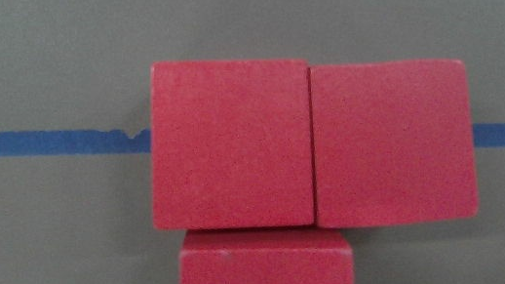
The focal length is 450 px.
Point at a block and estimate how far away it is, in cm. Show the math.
Pixel: (394, 143)
Opposite edges: (388, 62), (398, 223)
Size in pixels = sqrt((398 - 388)^2 + (223 - 62)^2) = 161 px
Real size: about 5.0 cm
Depth = focal length * real size / size in pixels = 450 * 5.0 / 161 = 14.0 cm
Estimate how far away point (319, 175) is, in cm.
13.9
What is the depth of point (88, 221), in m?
0.182
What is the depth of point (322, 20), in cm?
19.4
